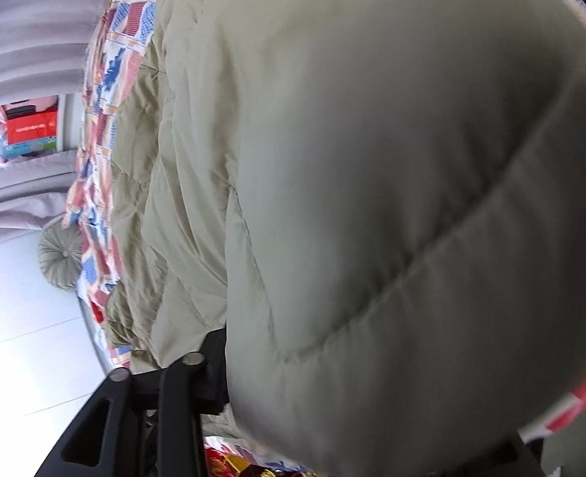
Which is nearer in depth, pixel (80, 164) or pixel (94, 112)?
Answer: Pixel (94, 112)
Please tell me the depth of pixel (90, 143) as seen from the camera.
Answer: 63.4 centimeters
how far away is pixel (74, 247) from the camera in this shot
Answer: 88.7 centimeters
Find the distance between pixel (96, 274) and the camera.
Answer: 68.9 centimeters
